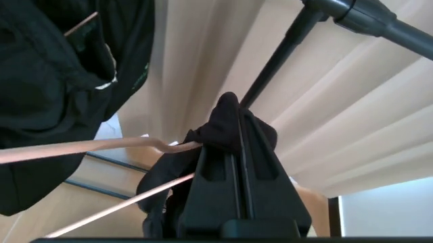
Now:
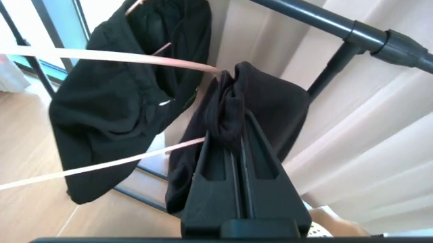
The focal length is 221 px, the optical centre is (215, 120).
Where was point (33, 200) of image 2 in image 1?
out of view
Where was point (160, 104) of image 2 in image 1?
[97, 88]
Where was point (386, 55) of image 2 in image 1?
[352, 21]
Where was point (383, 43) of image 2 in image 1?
[349, 6]
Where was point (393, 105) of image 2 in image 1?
[351, 77]
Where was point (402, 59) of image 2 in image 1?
[368, 27]
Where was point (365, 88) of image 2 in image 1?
[325, 61]
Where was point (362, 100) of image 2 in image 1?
[322, 73]
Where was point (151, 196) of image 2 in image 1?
[112, 186]
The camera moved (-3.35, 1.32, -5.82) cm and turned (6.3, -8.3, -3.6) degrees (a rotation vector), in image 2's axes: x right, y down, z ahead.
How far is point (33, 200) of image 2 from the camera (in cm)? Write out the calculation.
Match in image 1: out of view, so can't triangulate
Estimated depth ≈ 105.4 cm
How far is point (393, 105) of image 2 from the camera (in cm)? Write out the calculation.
Match in image 1: (351, 77)
Lens distortion: small
Without the rotation = (351, 77) rotated by (-6.3, 8.3, 3.6) degrees = (399, 109)
Shift in x = 399 − 393 = 6 px, too small to triangulate
Estimated depth ≈ 59.1 cm
